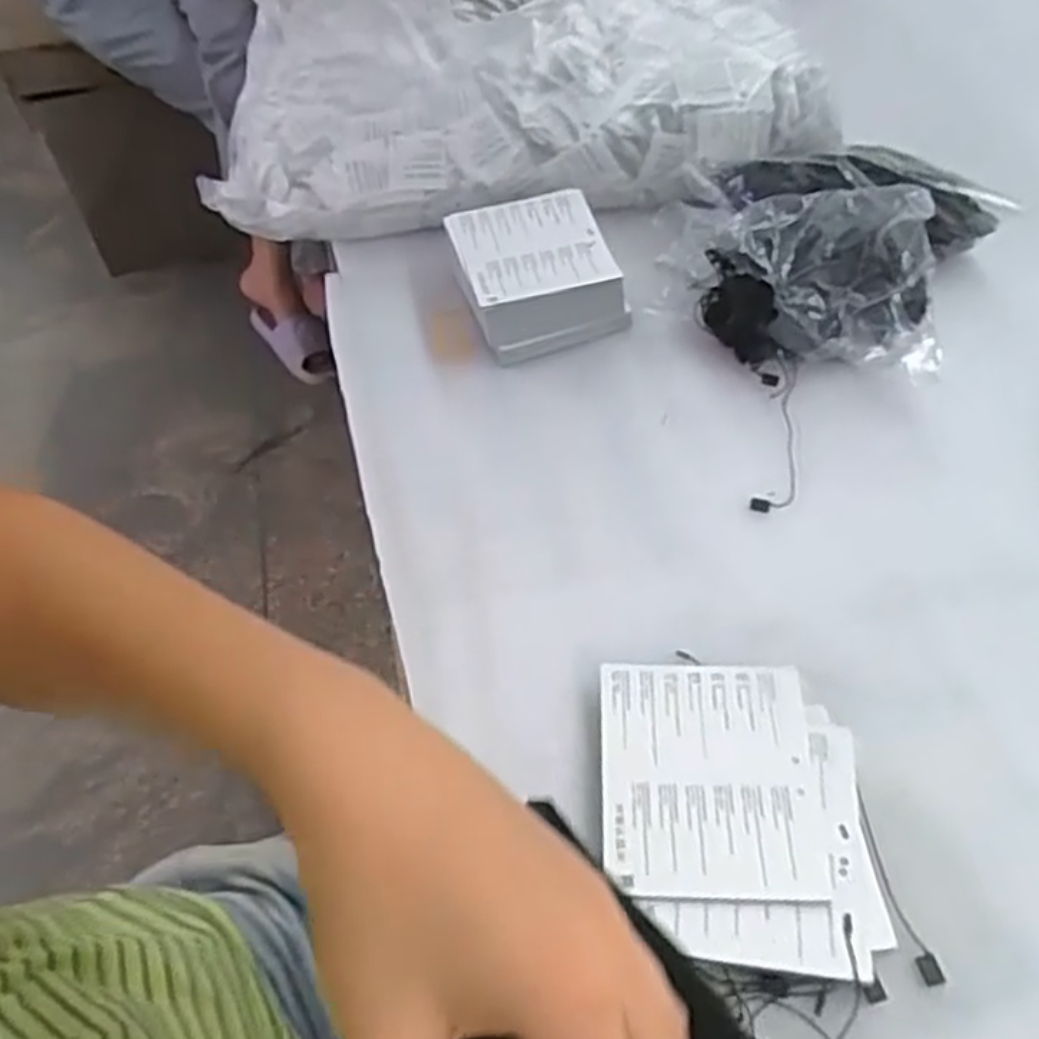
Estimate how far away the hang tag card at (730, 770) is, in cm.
41.6
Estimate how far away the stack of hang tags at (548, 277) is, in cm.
62.6
